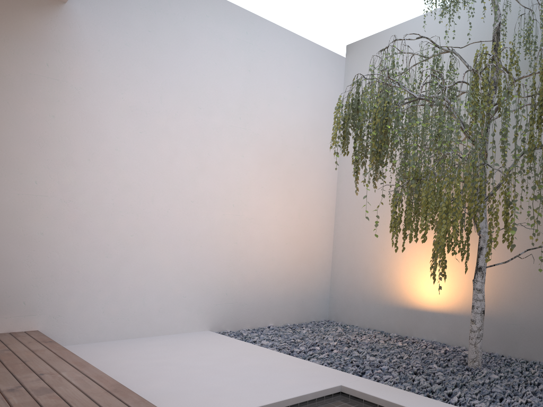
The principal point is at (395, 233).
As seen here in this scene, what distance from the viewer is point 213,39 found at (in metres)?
4.25

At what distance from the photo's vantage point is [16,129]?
317cm

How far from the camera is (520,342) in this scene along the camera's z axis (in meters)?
3.76

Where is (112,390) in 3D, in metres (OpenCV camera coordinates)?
(-1.28, 0.71, 2.03)

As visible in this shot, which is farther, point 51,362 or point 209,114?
point 209,114

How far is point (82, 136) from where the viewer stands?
3.47 meters

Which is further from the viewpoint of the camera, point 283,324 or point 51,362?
point 283,324

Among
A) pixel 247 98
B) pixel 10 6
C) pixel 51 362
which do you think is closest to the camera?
pixel 51 362

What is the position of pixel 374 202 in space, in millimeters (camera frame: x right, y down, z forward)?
(-264, -354, 5008)

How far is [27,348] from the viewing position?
2730 millimetres

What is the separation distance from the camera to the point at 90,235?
11.5 feet

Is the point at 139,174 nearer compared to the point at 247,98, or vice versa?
the point at 139,174

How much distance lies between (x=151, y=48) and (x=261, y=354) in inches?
110

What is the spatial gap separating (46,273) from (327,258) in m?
2.71

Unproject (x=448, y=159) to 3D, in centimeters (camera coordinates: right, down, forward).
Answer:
(31, -46, 276)

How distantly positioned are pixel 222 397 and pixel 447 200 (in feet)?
5.20

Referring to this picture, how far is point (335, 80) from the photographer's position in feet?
17.7

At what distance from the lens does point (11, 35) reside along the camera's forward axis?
3.14 metres

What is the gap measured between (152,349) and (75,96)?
2.05 m

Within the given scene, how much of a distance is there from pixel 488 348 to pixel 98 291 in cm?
327

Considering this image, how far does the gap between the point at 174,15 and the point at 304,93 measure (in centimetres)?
148

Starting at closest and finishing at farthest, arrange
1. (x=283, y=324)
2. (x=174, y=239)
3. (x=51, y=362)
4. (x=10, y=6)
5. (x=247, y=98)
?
(x=51, y=362), (x=10, y=6), (x=174, y=239), (x=247, y=98), (x=283, y=324)

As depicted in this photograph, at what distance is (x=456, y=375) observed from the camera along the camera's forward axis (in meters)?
3.15
